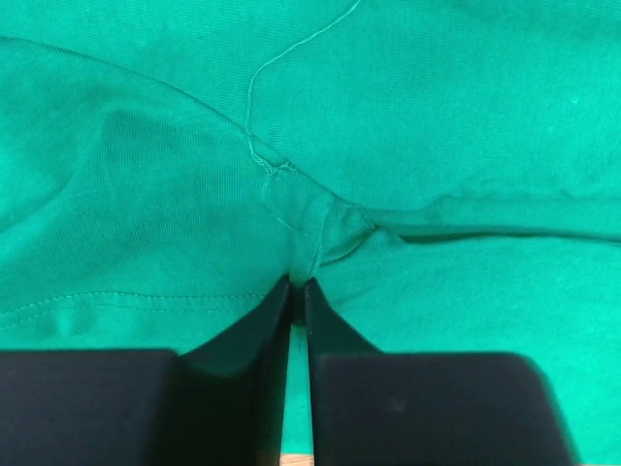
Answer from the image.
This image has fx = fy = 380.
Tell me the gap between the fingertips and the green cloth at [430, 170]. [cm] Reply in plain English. Straight-line range from the fingertips to the green cloth: 6.6 centimeters.
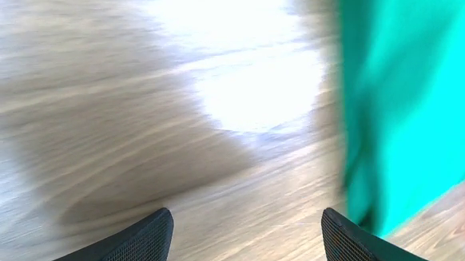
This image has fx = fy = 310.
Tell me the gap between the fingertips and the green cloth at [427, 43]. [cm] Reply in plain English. Straight-line range from the fingertips to the green cloth: 15.5 centimeters.
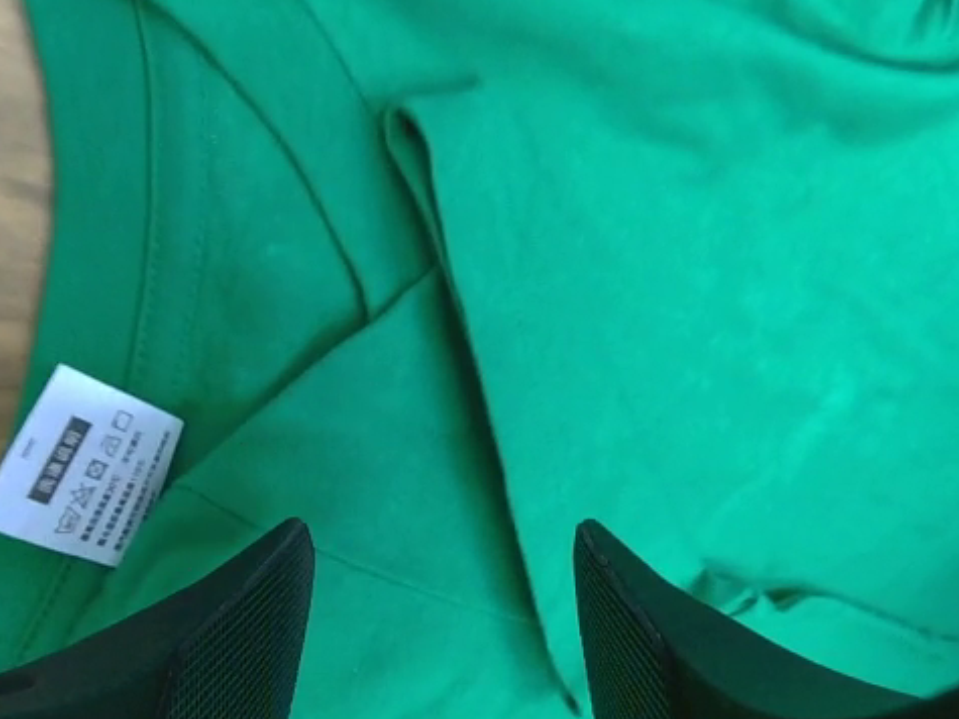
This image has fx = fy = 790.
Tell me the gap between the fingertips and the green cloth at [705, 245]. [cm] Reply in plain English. Straight-line range from the fingertips to the green cloth: 13.0 centimeters.
